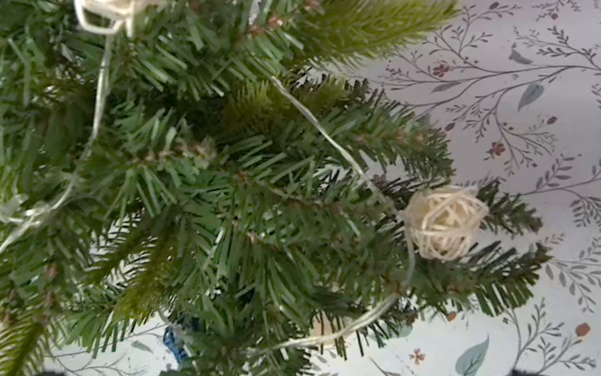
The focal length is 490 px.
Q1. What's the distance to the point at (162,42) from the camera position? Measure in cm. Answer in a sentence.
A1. The distance from the camera to the point at (162,42) is 16.2 cm.

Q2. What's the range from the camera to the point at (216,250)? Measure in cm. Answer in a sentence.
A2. Measured from the camera, the point at (216,250) is 22.0 cm away.

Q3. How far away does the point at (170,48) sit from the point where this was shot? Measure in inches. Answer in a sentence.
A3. The distance between the lens and the point at (170,48) is 6.5 in.

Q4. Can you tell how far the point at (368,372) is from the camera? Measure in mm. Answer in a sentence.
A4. From where the picture was taken, the point at (368,372) is about 390 mm away.

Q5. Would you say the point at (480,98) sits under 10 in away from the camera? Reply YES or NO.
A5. NO

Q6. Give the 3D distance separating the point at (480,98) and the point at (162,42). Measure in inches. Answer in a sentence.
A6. The estimated distance from the point at (162,42) to the point at (480,98) is 14.9 in.

